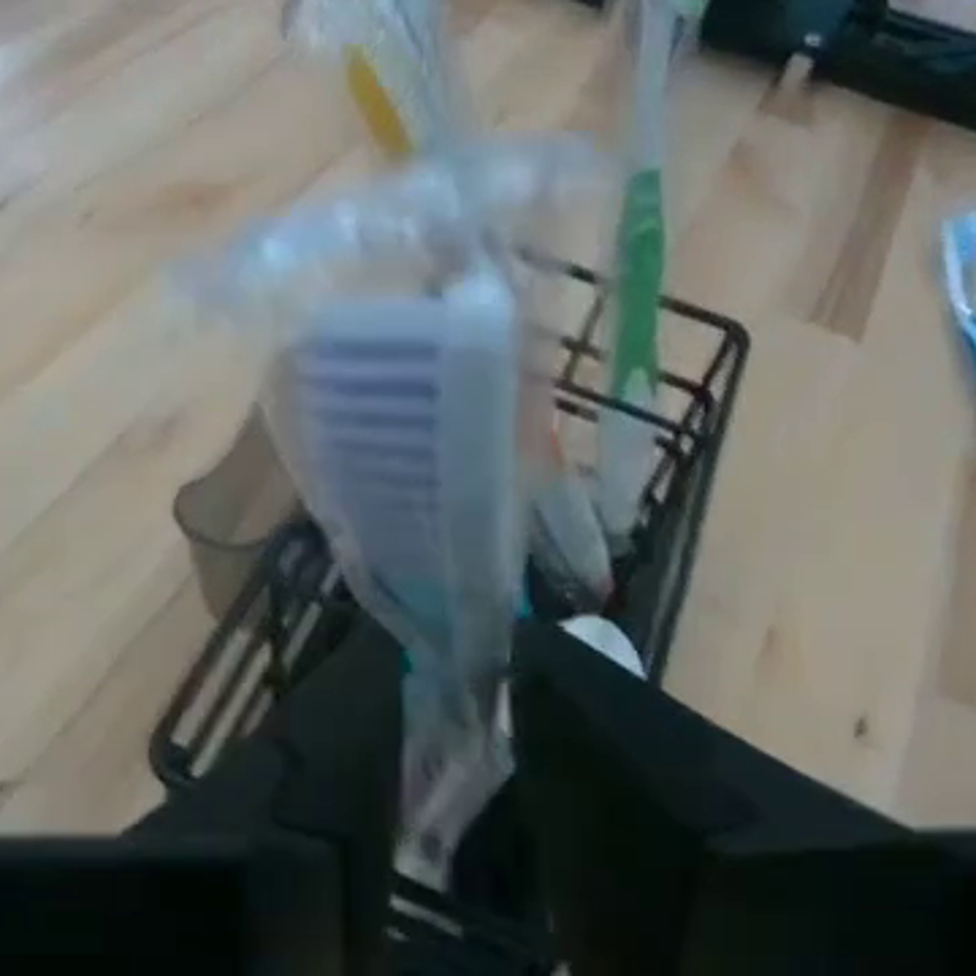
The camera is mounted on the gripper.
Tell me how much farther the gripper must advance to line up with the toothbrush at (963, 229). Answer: Approx. 33.0 centimeters.
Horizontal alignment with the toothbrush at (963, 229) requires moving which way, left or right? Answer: Right.
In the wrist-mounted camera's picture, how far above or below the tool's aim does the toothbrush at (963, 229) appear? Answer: Up 3.4 centimeters.
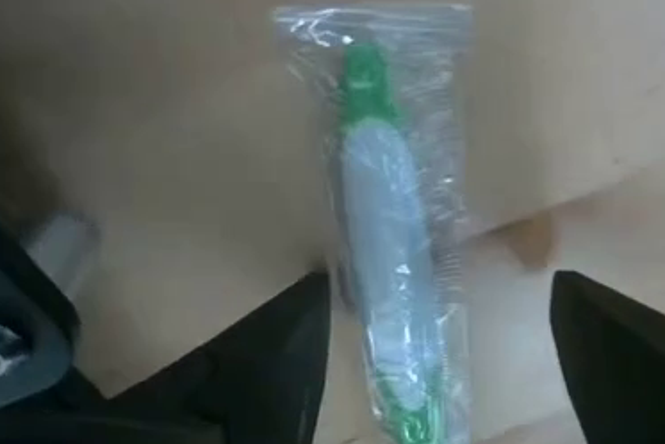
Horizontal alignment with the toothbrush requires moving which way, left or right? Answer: Left.
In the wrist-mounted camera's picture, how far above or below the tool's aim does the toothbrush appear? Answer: Up 1.6 centimeters.
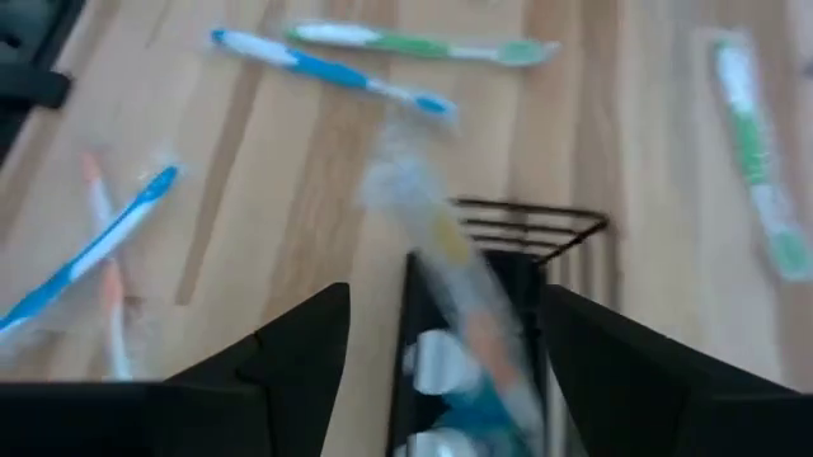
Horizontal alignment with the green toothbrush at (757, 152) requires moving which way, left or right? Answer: Right.
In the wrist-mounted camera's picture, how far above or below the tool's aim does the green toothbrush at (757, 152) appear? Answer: Up 0.7 centimeters.
